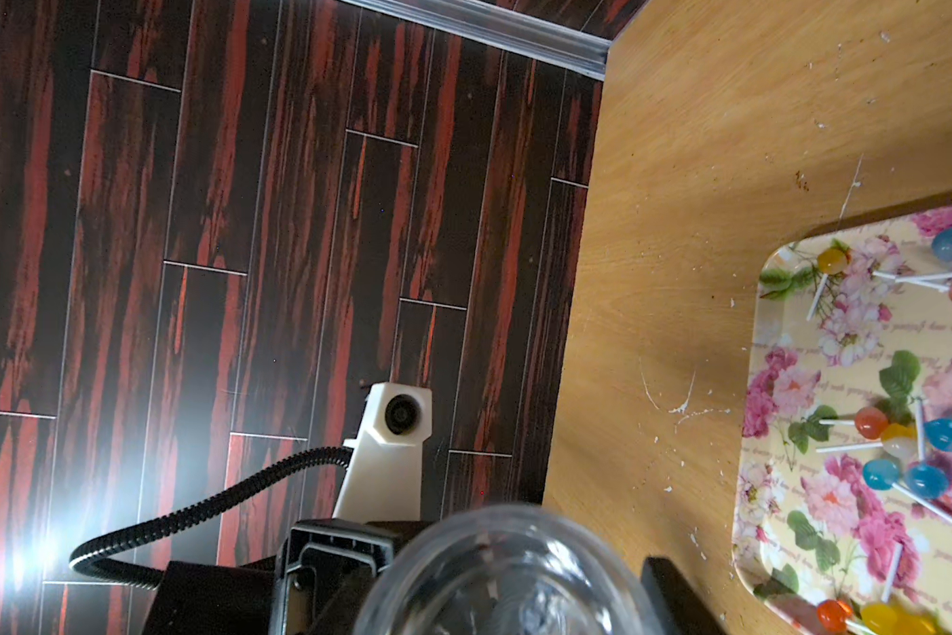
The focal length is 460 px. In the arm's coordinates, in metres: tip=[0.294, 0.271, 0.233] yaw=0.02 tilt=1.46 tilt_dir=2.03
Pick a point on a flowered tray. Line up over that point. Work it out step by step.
Flowered tray: pixel (748, 434)
Where the gripper would land: (502, 589)
Offset right in the picture ≈ -0.131 m, ignoring height (the point only appears right of the landing spot because of the viewpoint)
Offset up in the picture ≈ 0.122 m
Picture right, in the arm's axes = (cos(yaw), sin(yaw)) = (cos(0.02), sin(0.02)) = (1.000, 0.020)
Picture up, in the arm's axes = (-sin(yaw), cos(yaw)) = (-0.020, 1.000)
Move = offset right × picture right + offset up × picture up = -0.131 × (1.000, 0.020) + 0.122 × (-0.020, 1.000) = (-0.133, 0.119) m
Goal = tip + move = (0.294, 0.271) + (-0.133, 0.119) = (0.161, 0.390) m
Distance to move = √((-0.133)² + 0.119²) = 0.178 m
Already lined up (within 0.02 m)? 0.178 ≥ 0.02, so no
